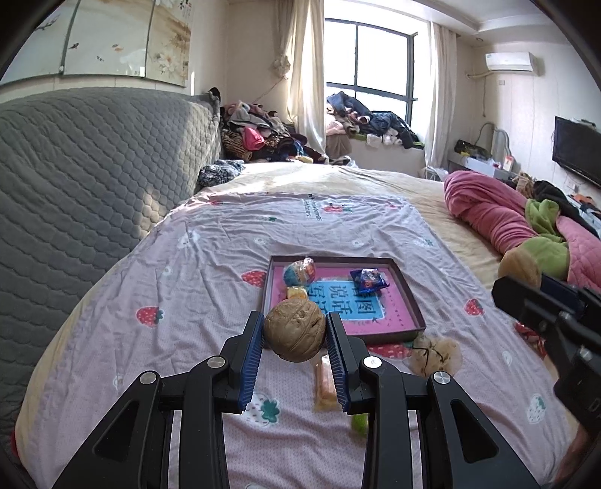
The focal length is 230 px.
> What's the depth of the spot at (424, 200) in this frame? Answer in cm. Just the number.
107.5
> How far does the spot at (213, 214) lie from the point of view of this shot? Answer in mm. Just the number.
771
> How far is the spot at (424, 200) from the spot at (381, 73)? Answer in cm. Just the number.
290.5
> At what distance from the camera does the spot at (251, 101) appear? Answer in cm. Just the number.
215.3
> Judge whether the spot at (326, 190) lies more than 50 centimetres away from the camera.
Yes.
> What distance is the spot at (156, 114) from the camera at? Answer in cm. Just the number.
75.1
